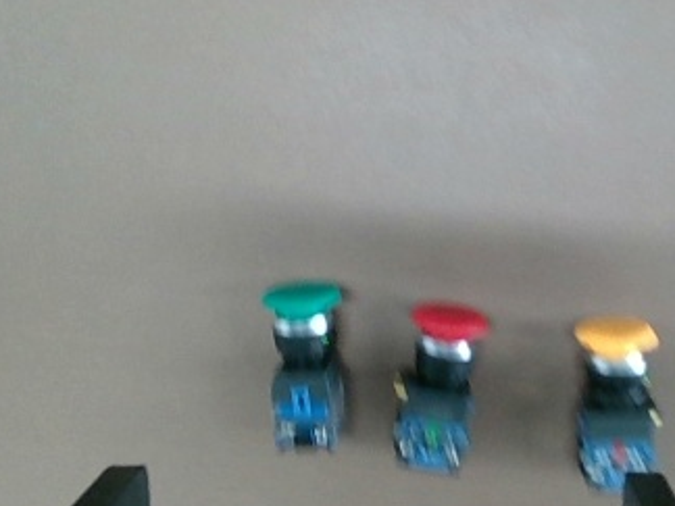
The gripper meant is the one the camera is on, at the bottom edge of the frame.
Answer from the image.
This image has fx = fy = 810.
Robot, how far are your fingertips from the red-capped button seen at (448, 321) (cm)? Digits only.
23.5

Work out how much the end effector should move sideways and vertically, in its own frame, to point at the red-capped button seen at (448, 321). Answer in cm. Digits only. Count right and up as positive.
[1.4, -2.8]

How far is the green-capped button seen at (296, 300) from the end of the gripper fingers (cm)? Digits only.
23.3

